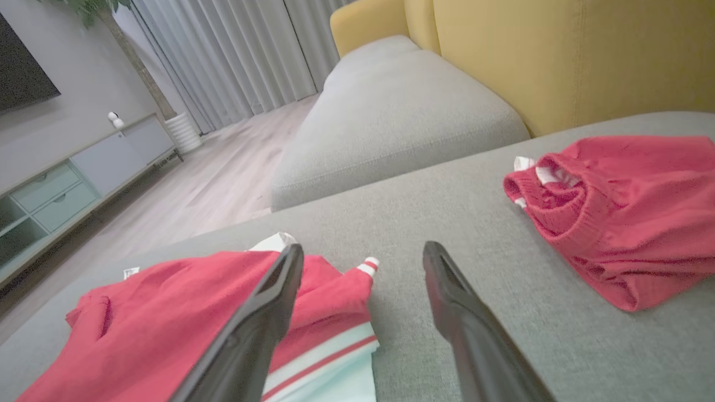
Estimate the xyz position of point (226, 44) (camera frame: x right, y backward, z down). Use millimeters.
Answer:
(-1487, -3508, -1762)

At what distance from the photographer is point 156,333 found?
9.37 inches

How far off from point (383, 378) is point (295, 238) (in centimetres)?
20.9

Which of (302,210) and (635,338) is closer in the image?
(635,338)

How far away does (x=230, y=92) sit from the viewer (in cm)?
375.4

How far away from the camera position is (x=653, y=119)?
14.45 inches

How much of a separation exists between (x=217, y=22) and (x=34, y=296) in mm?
3122

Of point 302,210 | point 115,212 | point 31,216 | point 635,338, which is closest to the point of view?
point 635,338

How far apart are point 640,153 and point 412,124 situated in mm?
431

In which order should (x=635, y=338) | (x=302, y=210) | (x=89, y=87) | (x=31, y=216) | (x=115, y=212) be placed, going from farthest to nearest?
(x=89, y=87) → (x=115, y=212) → (x=31, y=216) → (x=302, y=210) → (x=635, y=338)

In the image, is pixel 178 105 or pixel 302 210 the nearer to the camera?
pixel 302 210

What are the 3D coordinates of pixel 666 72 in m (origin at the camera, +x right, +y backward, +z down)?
(0.459, -0.433, -0.193)

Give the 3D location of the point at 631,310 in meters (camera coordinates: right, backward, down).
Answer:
(0.161, -0.163, 0.064)

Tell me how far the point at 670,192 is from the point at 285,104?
3966mm

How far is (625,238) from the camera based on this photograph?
0.17 meters

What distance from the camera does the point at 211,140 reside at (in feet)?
11.31

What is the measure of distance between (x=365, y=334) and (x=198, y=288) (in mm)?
160

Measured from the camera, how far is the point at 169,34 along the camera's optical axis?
11.334 ft

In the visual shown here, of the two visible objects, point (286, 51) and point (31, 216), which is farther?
point (286, 51)

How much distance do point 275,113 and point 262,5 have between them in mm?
1106

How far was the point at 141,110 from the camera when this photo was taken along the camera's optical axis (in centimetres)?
312.9

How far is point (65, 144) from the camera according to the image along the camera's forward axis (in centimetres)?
230.5

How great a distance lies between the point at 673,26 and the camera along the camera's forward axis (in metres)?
0.40
